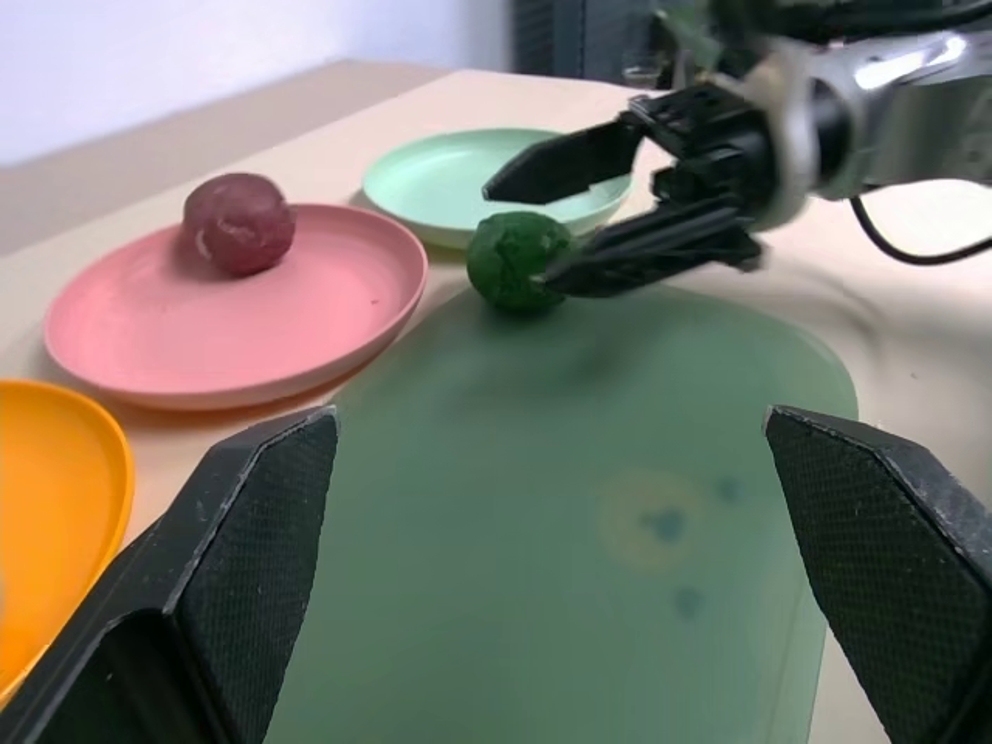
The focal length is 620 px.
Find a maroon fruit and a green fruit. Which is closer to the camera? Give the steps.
Maroon fruit: pixel (239, 220), depth ~ 34.8 cm
Green fruit: pixel (515, 244), depth ~ 30.7 cm
Compare the depths: 30.7 < 34.8
Closer: green fruit
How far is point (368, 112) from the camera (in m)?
0.662
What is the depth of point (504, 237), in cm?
31.0
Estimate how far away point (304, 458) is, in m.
0.086
